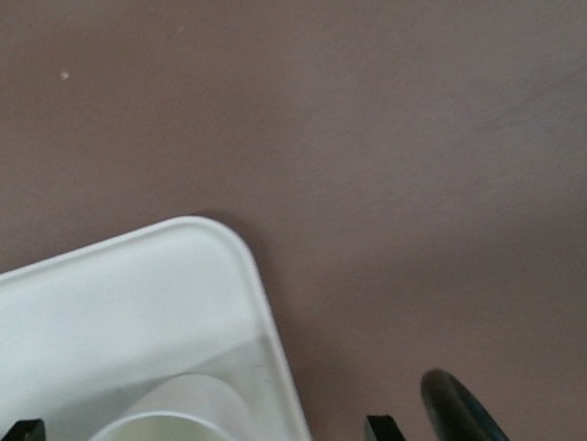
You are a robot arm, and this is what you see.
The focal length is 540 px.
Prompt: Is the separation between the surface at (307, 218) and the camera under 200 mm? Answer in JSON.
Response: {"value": false}

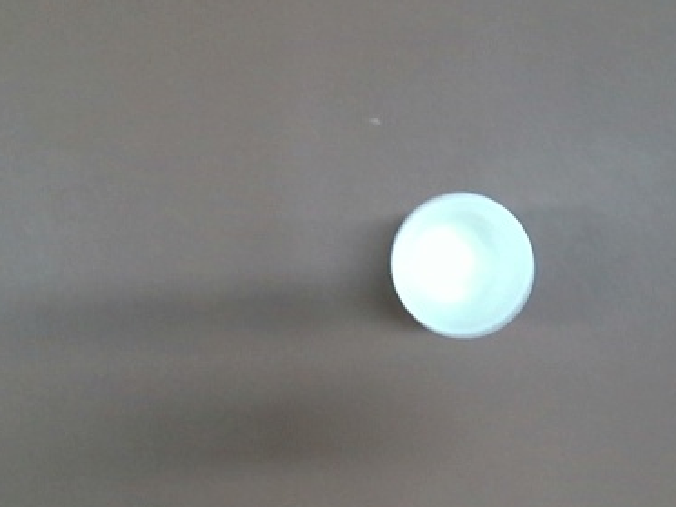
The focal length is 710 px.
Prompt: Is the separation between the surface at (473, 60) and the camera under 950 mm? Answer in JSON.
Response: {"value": true}

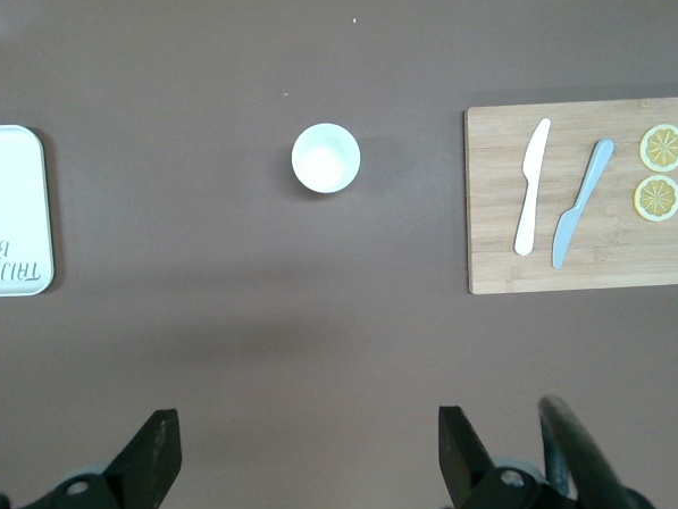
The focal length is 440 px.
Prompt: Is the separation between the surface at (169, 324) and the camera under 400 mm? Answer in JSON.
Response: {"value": false}

